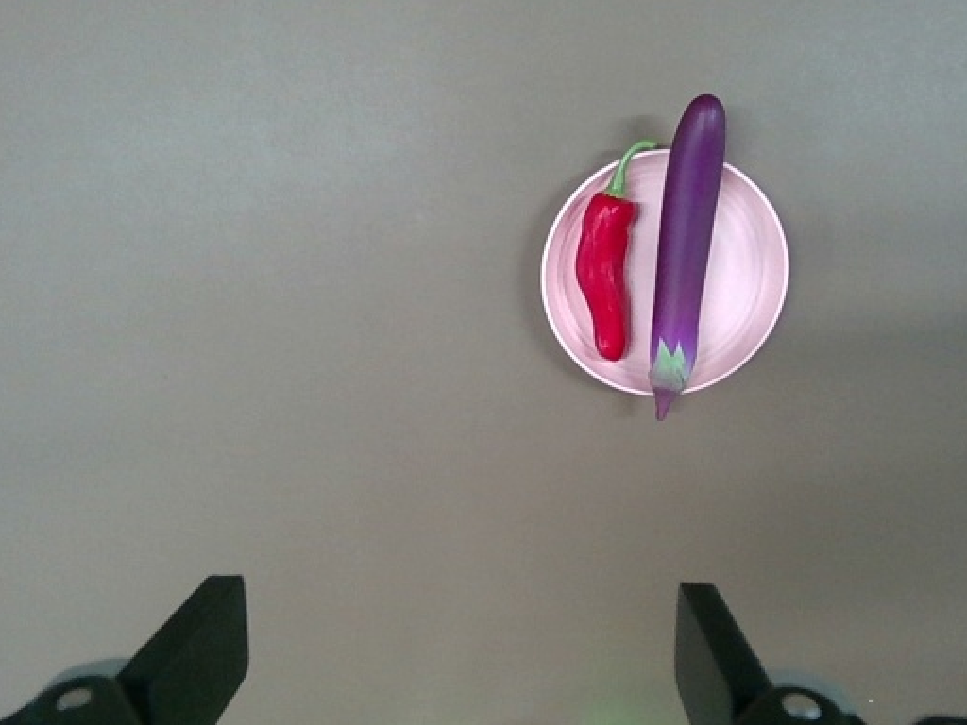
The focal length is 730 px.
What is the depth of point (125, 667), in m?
0.117
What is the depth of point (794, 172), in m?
0.593
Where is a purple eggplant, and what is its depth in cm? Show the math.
Location: (697, 151)
Edges: (659, 419), (705, 94)
Size in pixels = sqrt((705 - 659)^2 + (419 - 94)^2) = 328 px
Real size: about 25.4 cm
Depth = focal length * real size / size in pixels = 730 * 25.4 / 328 = 56.5 cm
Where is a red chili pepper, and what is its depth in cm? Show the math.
Location: (609, 218)
Edges: (595, 346), (621, 157)
Size in pixels = sqrt((621 - 595)^2 + (346 - 157)^2) = 191 px
Real size: about 15.1 cm
Depth = focal length * real size / size in pixels = 730 * 15.1 / 191 = 57.7 cm
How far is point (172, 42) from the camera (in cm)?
57.6
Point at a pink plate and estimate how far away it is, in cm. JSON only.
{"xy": [748, 261], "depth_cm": 60.3}
